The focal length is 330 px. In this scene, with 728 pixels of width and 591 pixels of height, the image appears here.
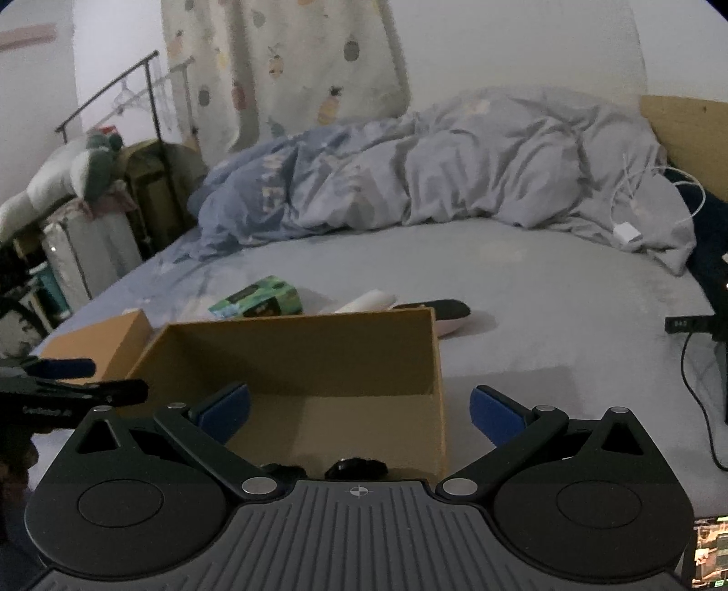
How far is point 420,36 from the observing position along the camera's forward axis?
1.01m

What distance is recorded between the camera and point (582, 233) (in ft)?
2.18

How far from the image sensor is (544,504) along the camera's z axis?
4.6 centimetres

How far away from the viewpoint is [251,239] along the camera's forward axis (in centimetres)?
92.2

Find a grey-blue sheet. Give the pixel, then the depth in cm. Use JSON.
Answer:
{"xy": [546, 291], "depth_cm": 50.5}

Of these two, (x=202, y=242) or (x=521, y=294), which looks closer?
(x=521, y=294)

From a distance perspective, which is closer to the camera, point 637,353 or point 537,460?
point 537,460

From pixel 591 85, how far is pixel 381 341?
1.39 metres

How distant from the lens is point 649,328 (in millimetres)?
373

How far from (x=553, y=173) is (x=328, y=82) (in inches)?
38.41

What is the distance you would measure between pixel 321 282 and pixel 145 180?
1.29m

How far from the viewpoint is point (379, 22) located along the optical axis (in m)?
1.01

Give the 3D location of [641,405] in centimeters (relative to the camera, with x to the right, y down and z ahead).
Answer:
(31.9, 11.3, 27.5)

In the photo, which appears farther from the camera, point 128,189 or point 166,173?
point 166,173

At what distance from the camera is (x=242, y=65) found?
1.21 m

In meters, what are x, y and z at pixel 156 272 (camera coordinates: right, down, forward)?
(-0.628, -0.102, 0.931)

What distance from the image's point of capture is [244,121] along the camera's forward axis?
1.34 metres

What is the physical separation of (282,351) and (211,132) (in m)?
1.53
